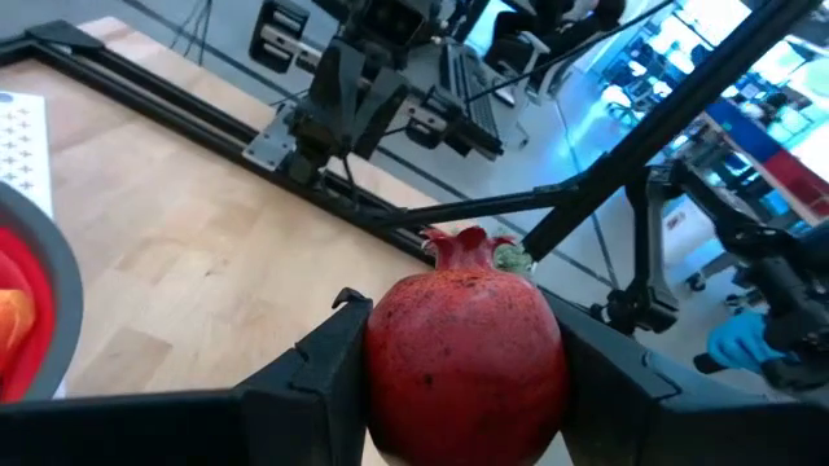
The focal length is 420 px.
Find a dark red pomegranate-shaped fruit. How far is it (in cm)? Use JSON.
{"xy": [468, 364], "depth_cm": 7.5}
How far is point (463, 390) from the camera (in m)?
0.074
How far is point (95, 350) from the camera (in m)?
0.365
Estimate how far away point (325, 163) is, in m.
0.628
